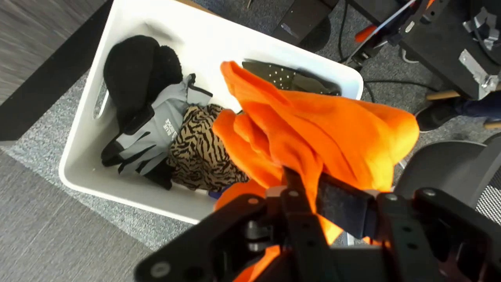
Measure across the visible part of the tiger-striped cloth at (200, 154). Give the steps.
Actual span ≈ 16.1 cm
Edges: (185, 111), (214, 191)
Span in pixels = √((214 - 185)² + (191 - 111)²) = 85 px
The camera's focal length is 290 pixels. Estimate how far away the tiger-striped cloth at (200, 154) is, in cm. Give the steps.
Distance = focal length · actual span / span in pixels = 290 · 16.1 / 85 = 54.9 cm
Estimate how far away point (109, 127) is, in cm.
49.5
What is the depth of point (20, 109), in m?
0.975
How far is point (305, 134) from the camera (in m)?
0.163
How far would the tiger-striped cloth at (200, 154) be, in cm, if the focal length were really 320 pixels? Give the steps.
Distance = focal length · actual span / span in pixels = 320 · 16.1 / 85 = 60.6 cm
